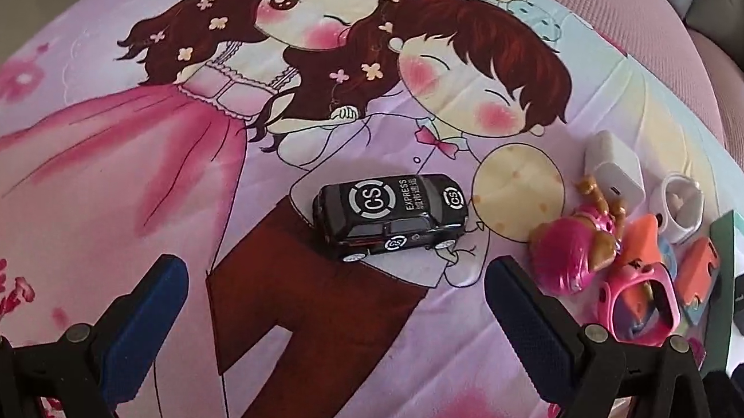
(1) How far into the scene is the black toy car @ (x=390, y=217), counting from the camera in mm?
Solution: 140 millimeters or so.
